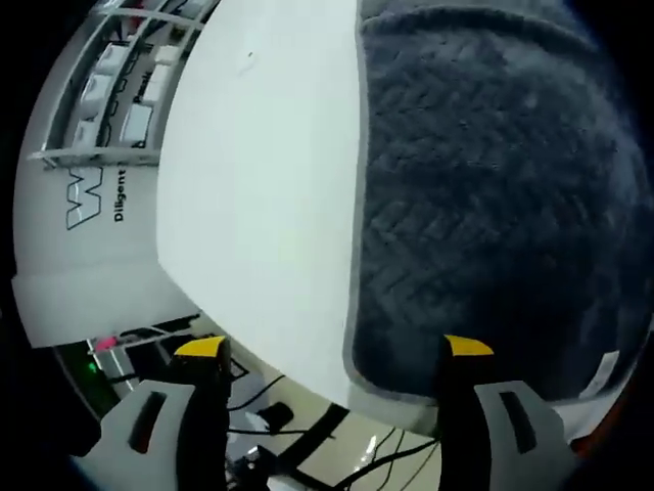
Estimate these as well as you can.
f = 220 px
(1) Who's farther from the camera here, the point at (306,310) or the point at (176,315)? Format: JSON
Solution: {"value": "point at (176,315)"}
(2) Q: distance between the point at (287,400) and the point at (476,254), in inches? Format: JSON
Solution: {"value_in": 78.3}
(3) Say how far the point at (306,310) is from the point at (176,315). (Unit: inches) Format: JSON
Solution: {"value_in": 97.9}
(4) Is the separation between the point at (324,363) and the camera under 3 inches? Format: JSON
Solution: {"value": false}
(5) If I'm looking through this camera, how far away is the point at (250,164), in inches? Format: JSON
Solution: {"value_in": 9.9}
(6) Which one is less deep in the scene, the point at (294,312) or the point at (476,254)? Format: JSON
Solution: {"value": "point at (476,254)"}
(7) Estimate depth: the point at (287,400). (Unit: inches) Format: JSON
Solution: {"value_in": 59.5}
